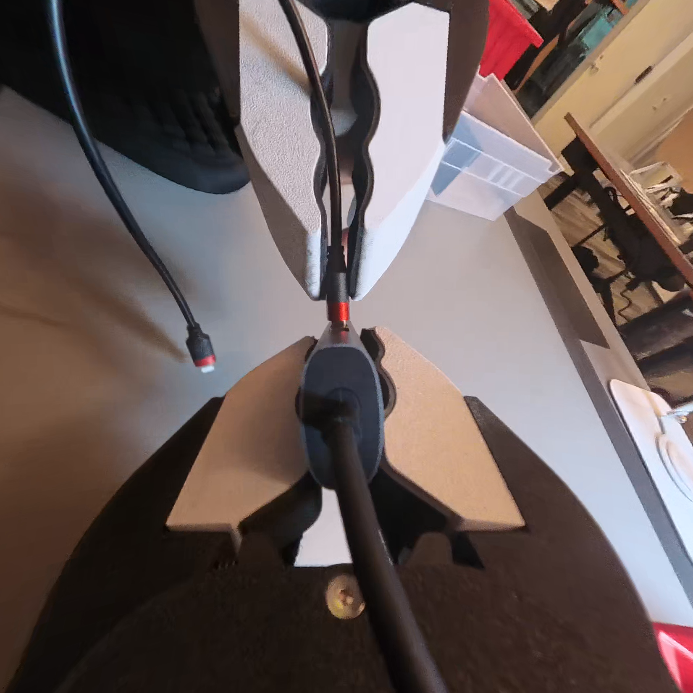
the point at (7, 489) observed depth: 12.7 centimeters.
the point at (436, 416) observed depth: 8.6 centimeters.
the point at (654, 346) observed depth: 198.1 centimeters.
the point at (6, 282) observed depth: 16.3 centimeters.
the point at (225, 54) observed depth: 10.3 centimeters.
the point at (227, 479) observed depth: 7.0 centimeters.
